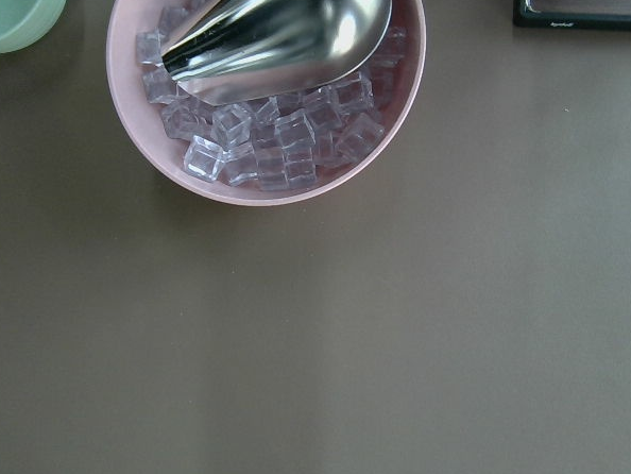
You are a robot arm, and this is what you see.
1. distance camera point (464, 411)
About 0.385 m.
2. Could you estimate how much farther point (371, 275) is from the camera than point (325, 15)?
About 0.098 m.
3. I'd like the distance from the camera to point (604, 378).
0.379 m.
